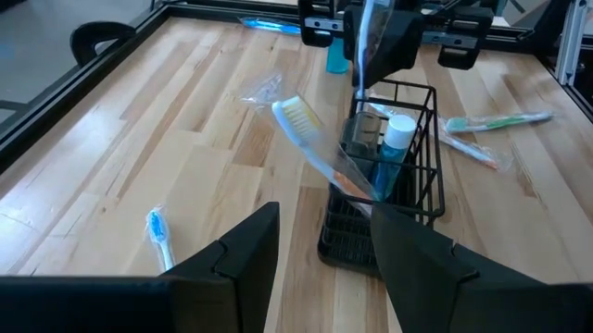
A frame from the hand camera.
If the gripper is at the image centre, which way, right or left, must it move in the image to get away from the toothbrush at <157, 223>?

right

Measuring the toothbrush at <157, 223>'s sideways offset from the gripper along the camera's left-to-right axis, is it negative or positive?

negative

